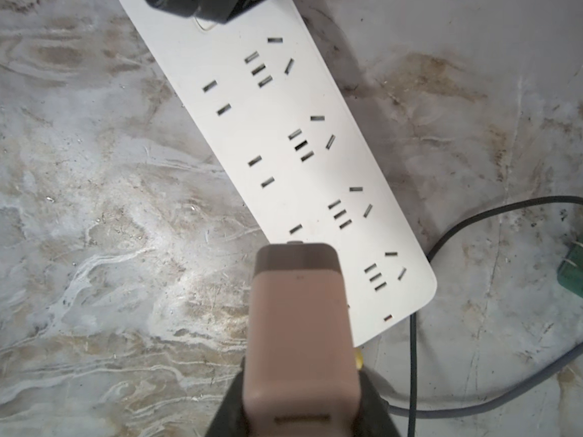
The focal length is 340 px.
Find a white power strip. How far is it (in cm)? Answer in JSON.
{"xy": [246, 73], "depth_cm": 18.1}
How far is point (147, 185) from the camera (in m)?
0.209
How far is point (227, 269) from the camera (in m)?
0.222
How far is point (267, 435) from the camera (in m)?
0.072
